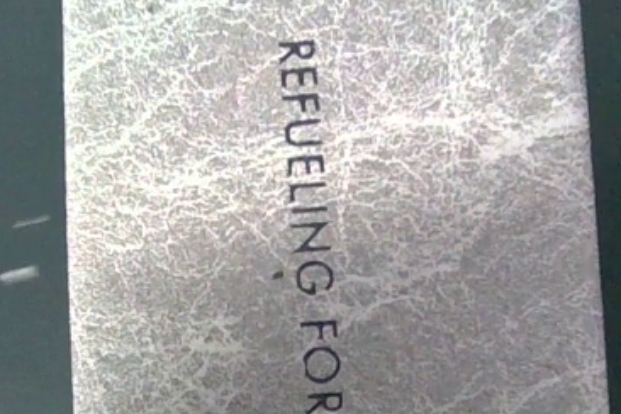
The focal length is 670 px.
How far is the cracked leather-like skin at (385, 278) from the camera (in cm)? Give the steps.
Actual size ≈ 6.3 cm
Edges: (72, 289), (596, 272)
Apparent size = √((596 - 72)² + (289 - 272)²) = 524 px
Distance from the camera = focal length × actual size / apparent size = 670 × 6.3 / 524 = 8.1 cm
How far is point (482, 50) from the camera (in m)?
0.080
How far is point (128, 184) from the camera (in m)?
0.082
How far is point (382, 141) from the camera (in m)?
0.080
